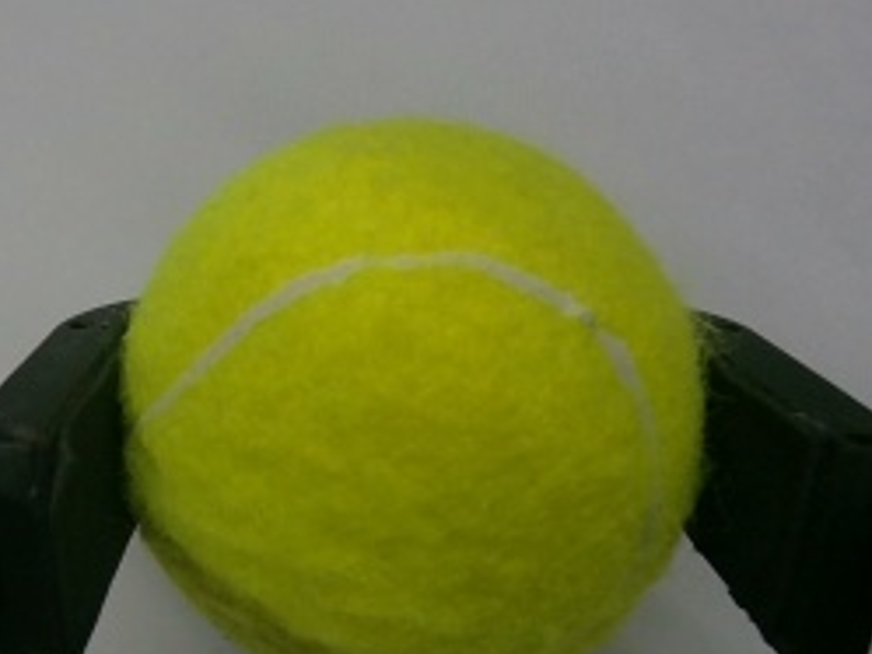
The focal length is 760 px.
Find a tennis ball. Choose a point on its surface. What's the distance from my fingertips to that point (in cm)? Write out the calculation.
Where the fingertips would meet: at (391, 351), depth ≈ 11.2 cm
Tennis ball: at (411, 389), depth ≈ 5.1 cm
Forward = object depth - fingertip depth = 5.1 - 11.2 = -6.1 cm
Right of the fingertips ≈ -0.3 cm
Down from the fingertips ≈ -0.1 cm
Straight-line distance = sqrt(forward^2 + right^2 + down^2) = sqrt((-6.1)^2 + (-0.3)^2 + (-0.1)^2) = 6.1 cm
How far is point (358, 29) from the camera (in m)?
0.186
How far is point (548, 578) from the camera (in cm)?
5.5
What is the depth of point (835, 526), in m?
0.066
